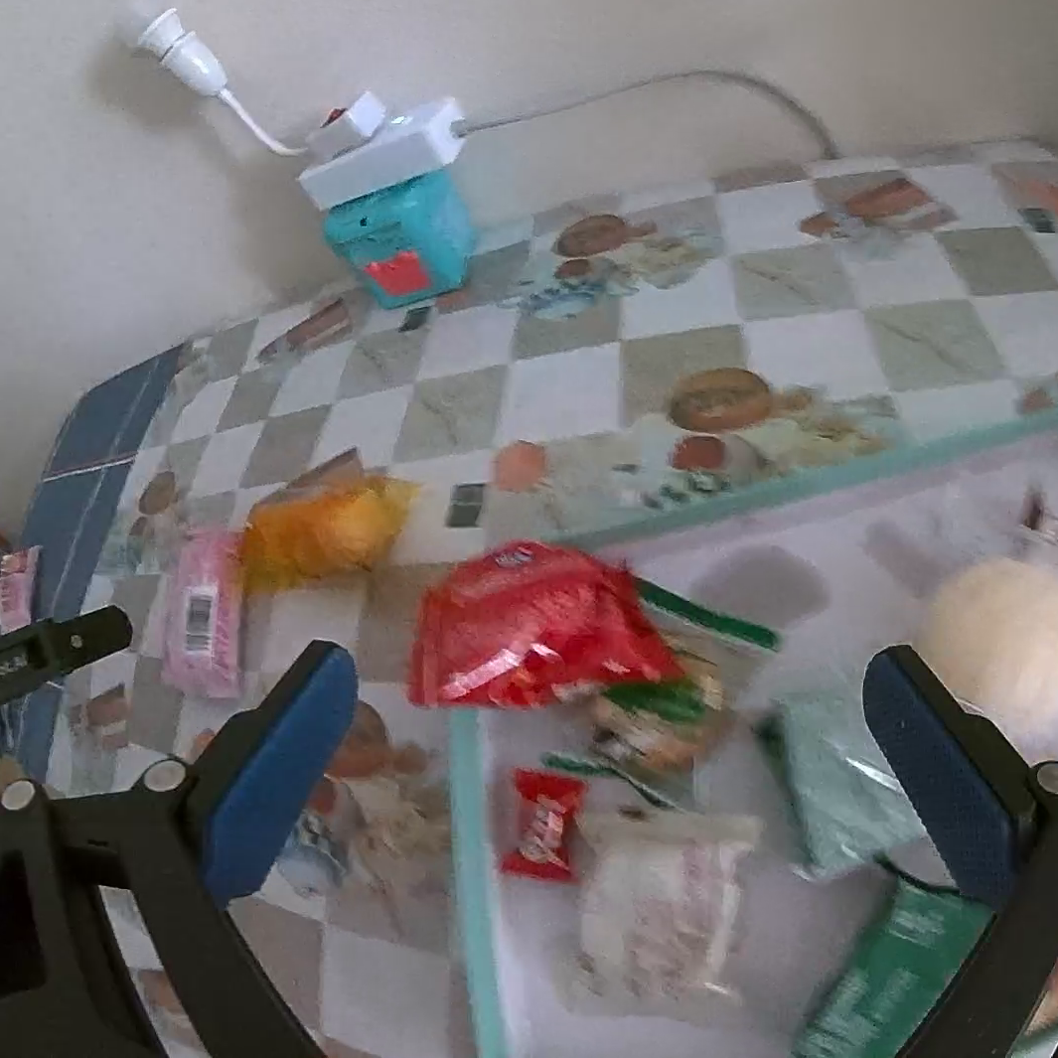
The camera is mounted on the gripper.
The direction from the teal box at (403,239) to the crinkled red snack bag at (530,625) in the image: down or up?
=> Down.
Answer farther or closer: relative to the camera, which way must the crinkled red snack bag at (530,625) move to reach the teal box at (403,239)?
=> Farther.
is the crinkled red snack bag at (530,625) less than 14 cm across
=> Yep.
